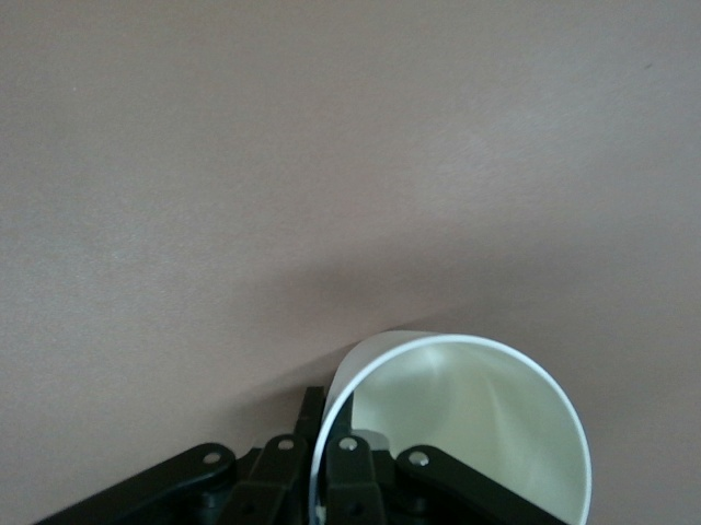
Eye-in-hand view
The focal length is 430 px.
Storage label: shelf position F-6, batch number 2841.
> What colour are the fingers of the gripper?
Black
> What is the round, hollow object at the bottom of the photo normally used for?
Holding drinks
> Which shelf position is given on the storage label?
F-6
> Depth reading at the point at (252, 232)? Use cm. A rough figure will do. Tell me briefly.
It's roughly 19 centimeters from the lens.
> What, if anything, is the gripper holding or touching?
The gripper is holding a white cup by its side wall.
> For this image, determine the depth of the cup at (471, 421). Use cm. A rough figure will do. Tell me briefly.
Estimated at 19 centimeters.
